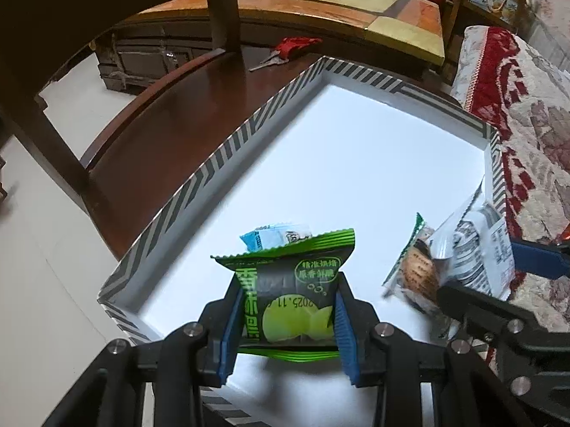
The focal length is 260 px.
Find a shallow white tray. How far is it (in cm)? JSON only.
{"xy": [248, 136], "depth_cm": 21.0}
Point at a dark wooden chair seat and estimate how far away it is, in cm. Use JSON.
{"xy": [154, 140], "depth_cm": 25.0}
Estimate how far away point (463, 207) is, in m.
0.113
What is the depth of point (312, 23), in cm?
43.6
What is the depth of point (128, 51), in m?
0.780
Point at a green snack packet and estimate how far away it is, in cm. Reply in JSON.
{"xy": [287, 289], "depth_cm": 9.8}
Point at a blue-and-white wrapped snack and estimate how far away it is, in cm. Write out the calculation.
Location: (276, 238)
Edge pixels: (243, 242), (308, 228)
Apparent span = √((308 − 243)² + (242 − 228)²) = 66 px
Physical span ≈ 4.2 cm
Depth = focal length × physical span / apparent span = 260 × 4.2 / 66 = 16.5 cm
